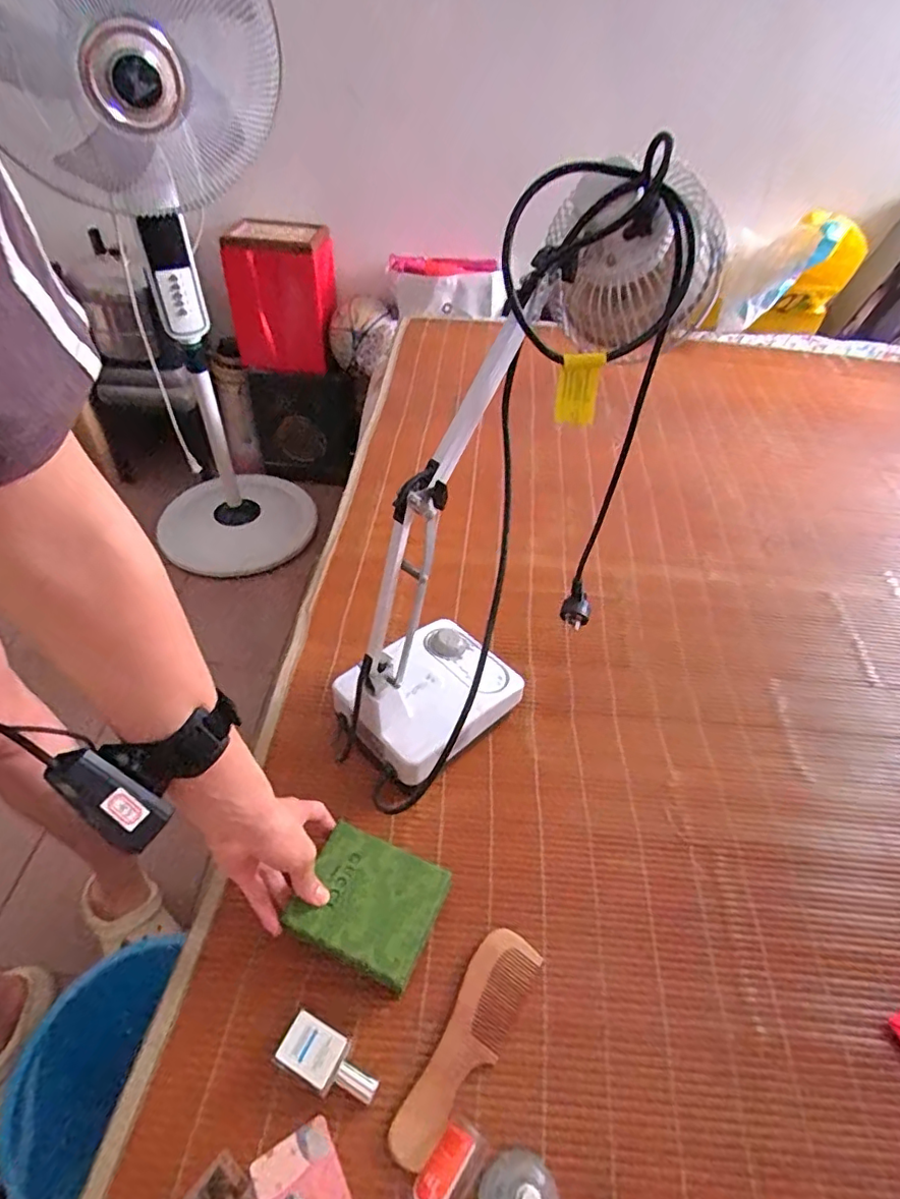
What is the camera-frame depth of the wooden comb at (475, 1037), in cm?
46.8
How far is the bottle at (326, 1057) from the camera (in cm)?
44.9
